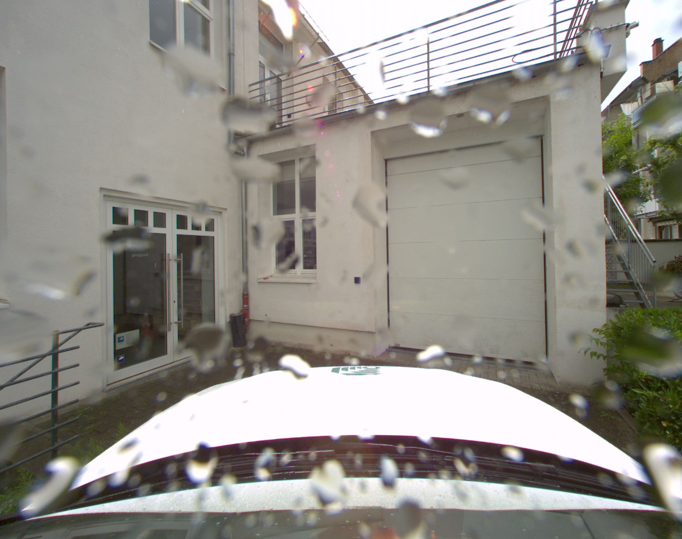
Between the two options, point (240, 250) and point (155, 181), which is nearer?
point (155, 181)

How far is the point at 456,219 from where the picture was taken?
4951mm

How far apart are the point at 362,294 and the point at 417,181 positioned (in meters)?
2.20

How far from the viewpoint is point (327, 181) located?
17.0 ft

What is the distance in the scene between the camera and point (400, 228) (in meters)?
5.36

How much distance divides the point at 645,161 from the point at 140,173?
1279 centimetres

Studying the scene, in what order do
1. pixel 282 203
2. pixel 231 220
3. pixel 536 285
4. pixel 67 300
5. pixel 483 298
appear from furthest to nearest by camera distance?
pixel 282 203 → pixel 231 220 → pixel 483 298 → pixel 536 285 → pixel 67 300

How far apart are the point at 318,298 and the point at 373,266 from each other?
116 cm

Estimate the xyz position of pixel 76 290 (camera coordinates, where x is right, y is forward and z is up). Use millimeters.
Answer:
(-3174, 3762, -237)

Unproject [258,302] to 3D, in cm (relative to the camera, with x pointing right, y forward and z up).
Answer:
(-161, 600, -64)

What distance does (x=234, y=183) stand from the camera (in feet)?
19.5

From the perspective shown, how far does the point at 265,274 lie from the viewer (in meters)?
6.19

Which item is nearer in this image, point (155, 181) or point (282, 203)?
point (155, 181)

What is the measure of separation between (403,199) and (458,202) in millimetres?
954

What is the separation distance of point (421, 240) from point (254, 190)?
337cm

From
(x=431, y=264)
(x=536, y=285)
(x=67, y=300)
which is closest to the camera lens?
(x=67, y=300)

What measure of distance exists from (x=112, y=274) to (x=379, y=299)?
12.6 ft

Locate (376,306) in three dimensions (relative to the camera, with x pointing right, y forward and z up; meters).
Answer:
(0.60, 5.07, -0.61)

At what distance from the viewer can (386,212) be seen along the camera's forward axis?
5.47 meters

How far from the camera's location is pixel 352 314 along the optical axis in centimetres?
506

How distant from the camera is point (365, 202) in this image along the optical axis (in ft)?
15.9

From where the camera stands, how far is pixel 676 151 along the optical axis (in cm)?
737

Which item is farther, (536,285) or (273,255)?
(273,255)
